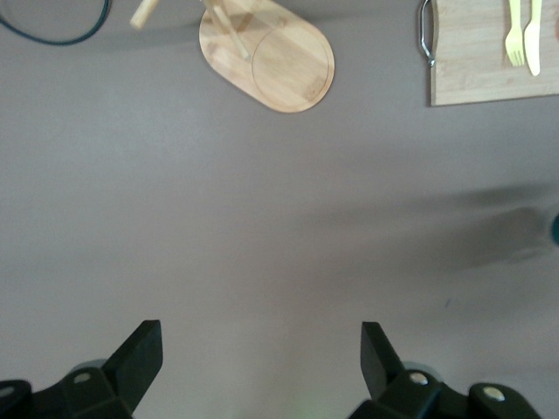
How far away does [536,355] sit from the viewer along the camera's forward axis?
2.182 ft

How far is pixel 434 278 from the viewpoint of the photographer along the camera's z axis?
62.3 centimetres

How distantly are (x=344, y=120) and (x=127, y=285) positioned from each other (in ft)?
1.57

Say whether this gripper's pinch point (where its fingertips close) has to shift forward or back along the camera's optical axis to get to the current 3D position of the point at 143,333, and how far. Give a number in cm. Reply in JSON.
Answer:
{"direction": "back", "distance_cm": 2.7}

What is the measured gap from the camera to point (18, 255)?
58.7 cm

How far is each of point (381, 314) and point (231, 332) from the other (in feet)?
0.93

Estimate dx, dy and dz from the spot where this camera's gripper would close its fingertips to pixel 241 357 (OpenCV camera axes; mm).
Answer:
(-68, 213, 480)

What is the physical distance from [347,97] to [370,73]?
52mm

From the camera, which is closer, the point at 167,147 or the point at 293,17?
the point at 293,17

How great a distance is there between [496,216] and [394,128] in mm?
248

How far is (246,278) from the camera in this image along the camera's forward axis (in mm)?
610

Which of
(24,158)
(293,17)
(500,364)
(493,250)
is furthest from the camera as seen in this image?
(500,364)

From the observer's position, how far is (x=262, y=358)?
646mm

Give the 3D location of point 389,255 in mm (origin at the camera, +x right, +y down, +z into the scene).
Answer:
(193, 76, 610)

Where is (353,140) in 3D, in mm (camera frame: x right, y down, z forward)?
(118, -121, 565)

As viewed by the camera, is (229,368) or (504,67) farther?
(229,368)

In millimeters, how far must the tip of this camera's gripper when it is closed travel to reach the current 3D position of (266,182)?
427

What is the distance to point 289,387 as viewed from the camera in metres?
0.66

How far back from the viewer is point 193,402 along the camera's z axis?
66.2 cm

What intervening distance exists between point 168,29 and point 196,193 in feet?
0.85

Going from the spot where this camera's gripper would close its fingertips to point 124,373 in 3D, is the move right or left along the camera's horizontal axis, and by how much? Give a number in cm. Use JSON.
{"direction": "left", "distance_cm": 4.5}

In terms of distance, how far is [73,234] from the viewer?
0.58 m

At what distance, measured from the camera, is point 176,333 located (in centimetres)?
62.9

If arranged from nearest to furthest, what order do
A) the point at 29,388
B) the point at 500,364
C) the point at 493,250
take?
the point at 29,388 < the point at 493,250 < the point at 500,364

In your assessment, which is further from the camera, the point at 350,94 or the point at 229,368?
the point at 229,368

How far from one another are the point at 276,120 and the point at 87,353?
55.5 centimetres

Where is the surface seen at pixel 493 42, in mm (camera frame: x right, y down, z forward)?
(328, -266, 522)
